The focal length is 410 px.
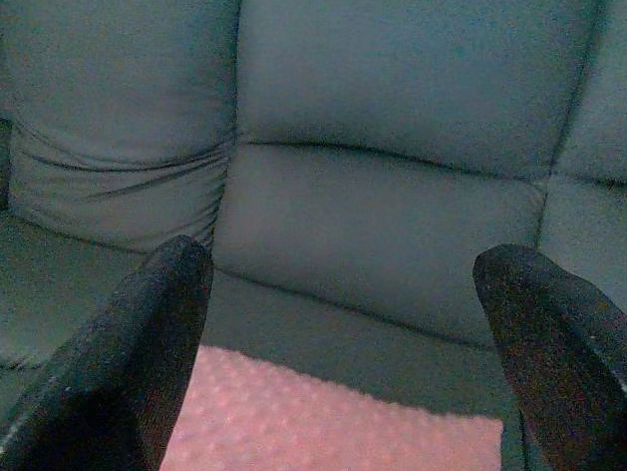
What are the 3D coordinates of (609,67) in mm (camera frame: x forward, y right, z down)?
(509, 374, -212)

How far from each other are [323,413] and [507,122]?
451mm

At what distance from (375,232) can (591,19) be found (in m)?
0.386

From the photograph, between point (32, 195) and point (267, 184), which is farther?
point (32, 195)

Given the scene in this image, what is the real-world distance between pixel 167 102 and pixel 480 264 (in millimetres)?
719

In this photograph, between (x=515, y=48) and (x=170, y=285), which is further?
(x=515, y=48)

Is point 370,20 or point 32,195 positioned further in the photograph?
point 32,195

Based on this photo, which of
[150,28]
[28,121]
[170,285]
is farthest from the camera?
[28,121]

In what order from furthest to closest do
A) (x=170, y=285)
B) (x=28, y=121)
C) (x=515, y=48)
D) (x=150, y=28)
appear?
1. (x=28, y=121)
2. (x=150, y=28)
3. (x=515, y=48)
4. (x=170, y=285)

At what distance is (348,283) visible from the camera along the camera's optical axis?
641 millimetres

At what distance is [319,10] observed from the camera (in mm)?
589

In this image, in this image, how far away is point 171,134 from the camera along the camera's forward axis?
0.731 metres

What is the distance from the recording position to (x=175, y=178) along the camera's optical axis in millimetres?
754

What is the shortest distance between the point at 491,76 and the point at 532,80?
0.169 ft

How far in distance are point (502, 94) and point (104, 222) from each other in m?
0.726

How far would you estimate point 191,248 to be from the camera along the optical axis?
9.3cm

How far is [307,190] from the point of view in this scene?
2.197 ft

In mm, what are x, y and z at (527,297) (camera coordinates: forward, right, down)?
(80, 42, 12)

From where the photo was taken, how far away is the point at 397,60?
22.28 inches

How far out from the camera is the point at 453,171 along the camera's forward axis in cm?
60.8

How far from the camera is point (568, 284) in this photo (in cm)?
7.6

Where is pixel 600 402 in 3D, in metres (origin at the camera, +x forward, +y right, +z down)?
(0.060, 0.043, 0.025)

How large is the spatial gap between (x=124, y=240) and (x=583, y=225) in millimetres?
770
